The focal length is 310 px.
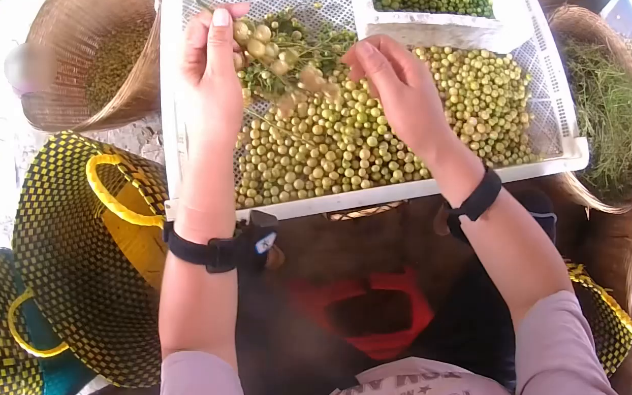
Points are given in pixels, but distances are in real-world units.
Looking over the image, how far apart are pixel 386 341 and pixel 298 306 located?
0.320 metres

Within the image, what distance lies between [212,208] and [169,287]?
9.7cm

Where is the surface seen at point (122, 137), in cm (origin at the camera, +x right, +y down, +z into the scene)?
(-76.2, -23.8, 104.8)

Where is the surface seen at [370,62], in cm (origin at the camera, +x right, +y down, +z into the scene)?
(4.8, -11.8, 25.3)

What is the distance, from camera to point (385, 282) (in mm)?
834

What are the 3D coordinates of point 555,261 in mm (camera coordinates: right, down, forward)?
(253, 67, 252)

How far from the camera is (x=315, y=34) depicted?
1.777 feet

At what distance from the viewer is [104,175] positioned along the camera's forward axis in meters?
0.912

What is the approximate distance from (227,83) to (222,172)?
7.7 cm

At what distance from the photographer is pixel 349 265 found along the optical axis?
89.6cm

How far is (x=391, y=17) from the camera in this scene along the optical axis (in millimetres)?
417

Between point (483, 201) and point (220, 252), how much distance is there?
0.819ft

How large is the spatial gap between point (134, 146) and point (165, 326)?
101.5 centimetres

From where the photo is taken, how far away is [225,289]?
30.7 cm

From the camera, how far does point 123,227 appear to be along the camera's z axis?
0.995 metres

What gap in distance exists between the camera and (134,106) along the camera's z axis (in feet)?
2.274

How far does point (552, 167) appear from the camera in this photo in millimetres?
473

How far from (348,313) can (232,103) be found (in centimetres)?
67.6
